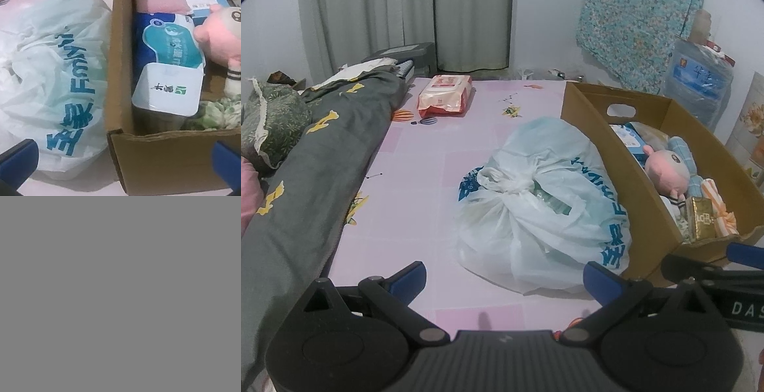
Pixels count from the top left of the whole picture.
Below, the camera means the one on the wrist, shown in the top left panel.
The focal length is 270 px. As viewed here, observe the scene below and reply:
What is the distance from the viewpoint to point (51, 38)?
11.01 inches

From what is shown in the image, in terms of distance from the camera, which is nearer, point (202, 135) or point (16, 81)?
point (202, 135)

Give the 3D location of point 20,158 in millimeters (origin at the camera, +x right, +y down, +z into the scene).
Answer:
(-43, 27, 111)

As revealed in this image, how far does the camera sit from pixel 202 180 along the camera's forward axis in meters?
0.232

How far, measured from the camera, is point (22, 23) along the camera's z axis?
297 mm

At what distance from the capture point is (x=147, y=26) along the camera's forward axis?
343 mm

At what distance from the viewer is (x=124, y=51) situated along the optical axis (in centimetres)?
23.5

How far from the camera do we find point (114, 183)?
0.899 ft

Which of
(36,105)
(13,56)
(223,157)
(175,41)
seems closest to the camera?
(223,157)

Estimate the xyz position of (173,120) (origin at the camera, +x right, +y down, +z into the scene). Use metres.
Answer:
(0.047, 0.021, 0.243)

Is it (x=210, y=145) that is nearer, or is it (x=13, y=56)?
(x=210, y=145)

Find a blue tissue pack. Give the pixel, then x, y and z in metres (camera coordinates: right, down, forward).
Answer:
(167, 42), at (0.057, -0.067, 0.321)

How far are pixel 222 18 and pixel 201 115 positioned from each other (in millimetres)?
125

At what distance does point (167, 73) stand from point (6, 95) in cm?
16.0

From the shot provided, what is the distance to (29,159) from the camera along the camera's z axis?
12.0 centimetres

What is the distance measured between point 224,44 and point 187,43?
4.8 centimetres

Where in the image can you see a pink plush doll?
[234,38]

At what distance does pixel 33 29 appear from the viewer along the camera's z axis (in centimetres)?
28.3

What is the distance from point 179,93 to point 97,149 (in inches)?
3.63
